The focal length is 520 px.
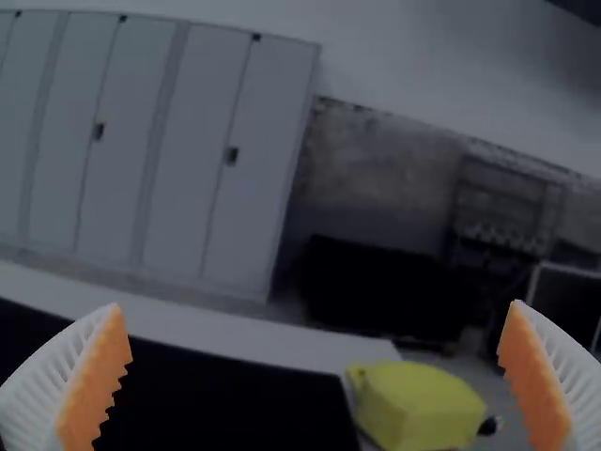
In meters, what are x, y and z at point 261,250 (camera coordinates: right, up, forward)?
(-0.323, -0.107, 3.665)

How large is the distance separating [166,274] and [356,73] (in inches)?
83.34

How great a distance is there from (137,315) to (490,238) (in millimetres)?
3389

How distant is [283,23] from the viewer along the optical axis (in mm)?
3735

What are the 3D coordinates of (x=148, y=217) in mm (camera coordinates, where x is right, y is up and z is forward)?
(-1135, 127, 3579)

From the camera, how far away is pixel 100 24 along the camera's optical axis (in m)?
3.258

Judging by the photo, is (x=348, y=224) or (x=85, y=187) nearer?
(x=85, y=187)

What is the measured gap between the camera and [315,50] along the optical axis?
11.151 ft

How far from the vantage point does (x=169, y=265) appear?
144.27 inches

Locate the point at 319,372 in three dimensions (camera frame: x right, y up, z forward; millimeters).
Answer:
(24, -263, 970)

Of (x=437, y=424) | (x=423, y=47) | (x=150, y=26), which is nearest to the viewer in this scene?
(x=437, y=424)

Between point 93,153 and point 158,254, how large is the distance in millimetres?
894

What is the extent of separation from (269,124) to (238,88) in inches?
12.98

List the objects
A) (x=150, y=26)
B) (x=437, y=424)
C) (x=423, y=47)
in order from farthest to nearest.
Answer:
(x=423, y=47), (x=150, y=26), (x=437, y=424)

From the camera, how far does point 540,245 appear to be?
411.5 cm

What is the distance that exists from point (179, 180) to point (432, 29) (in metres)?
2.364

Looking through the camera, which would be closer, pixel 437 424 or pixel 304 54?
pixel 437 424

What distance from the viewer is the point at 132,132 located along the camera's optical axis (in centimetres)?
344.4

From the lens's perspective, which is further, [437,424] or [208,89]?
[208,89]

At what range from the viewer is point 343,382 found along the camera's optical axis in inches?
38.20

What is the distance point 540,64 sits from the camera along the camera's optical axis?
402.1 centimetres

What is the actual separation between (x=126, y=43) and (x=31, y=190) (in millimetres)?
1339

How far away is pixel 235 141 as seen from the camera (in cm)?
349.8
